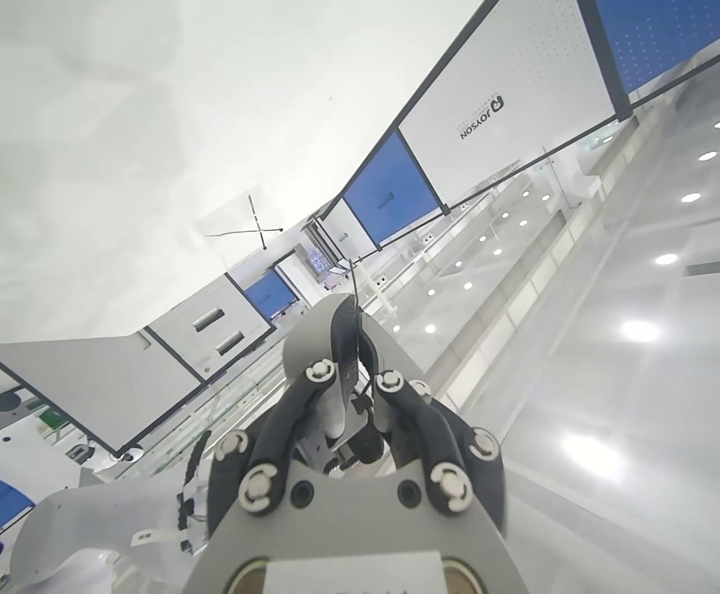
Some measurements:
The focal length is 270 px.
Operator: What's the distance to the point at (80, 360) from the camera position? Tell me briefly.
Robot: Close to 0.86 m.
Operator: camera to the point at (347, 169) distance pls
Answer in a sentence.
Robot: I'd say 0.53 m.
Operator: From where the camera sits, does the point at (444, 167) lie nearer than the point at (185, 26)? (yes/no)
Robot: No
